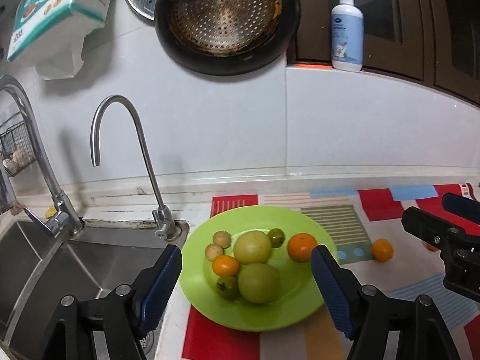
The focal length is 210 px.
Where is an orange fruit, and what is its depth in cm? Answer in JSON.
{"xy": [301, 245], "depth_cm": 26.8}
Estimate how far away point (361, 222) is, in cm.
34.1
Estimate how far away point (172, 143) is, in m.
0.380
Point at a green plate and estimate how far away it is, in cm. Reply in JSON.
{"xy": [299, 299], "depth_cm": 22.5}
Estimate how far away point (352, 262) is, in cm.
27.4
